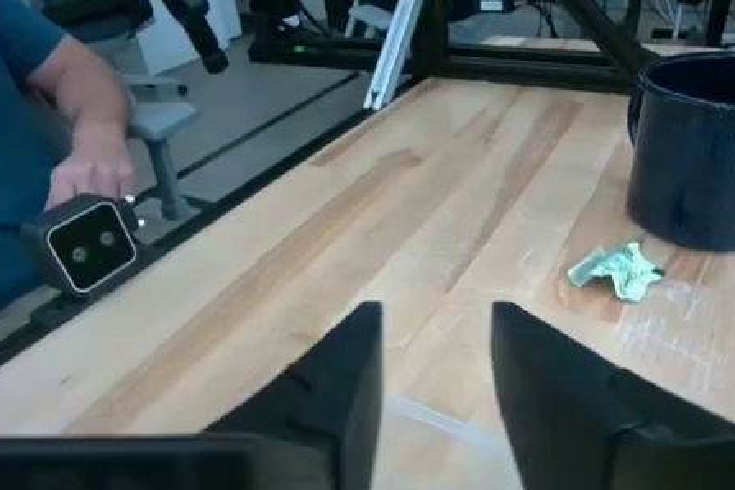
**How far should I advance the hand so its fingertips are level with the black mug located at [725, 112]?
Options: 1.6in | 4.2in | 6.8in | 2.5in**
6.8in

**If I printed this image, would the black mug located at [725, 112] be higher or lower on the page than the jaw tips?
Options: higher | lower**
higher

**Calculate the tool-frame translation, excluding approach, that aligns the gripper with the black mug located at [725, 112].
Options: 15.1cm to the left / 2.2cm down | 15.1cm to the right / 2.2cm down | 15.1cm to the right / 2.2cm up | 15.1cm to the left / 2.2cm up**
15.1cm to the right / 2.2cm up

